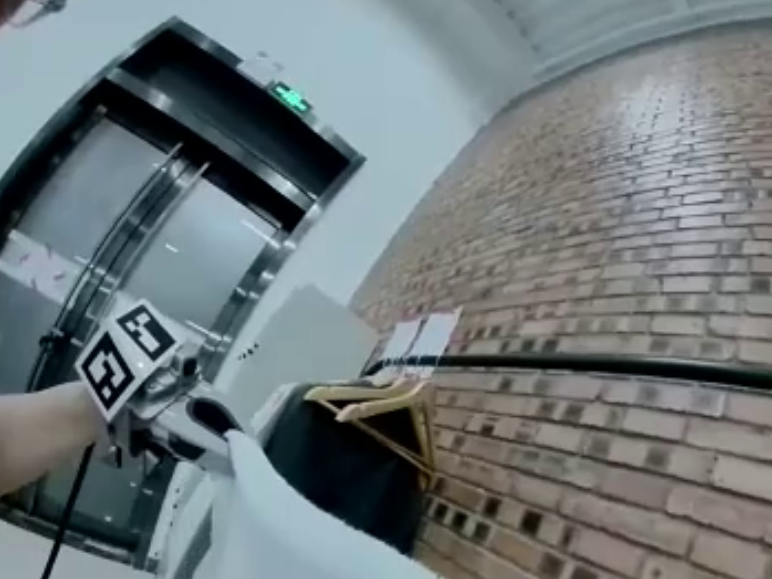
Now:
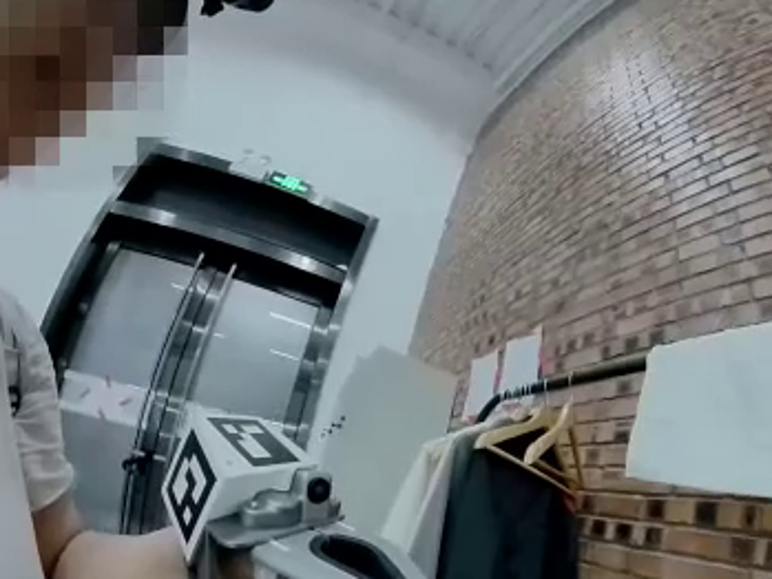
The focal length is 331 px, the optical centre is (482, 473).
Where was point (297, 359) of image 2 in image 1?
[242, 270]
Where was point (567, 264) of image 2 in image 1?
[508, 255]
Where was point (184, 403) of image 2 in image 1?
[116, 288]
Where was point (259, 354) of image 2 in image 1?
[206, 256]
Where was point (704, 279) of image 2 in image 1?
[614, 302]
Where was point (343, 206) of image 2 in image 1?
[337, 137]
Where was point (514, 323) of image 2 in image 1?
[444, 298]
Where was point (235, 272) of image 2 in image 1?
[206, 171]
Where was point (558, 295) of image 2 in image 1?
[488, 282]
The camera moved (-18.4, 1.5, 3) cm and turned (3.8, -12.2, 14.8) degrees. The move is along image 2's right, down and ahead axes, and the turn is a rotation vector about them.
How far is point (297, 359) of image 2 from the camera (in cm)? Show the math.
Match in image 1: (242, 270)
Lens distortion: too large to triangulate
Depth by eye ~ 216.0 cm
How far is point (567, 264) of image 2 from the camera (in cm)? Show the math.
Match in image 1: (508, 255)
Lens distortion: too large to triangulate
Depth by eye ~ 109.7 cm
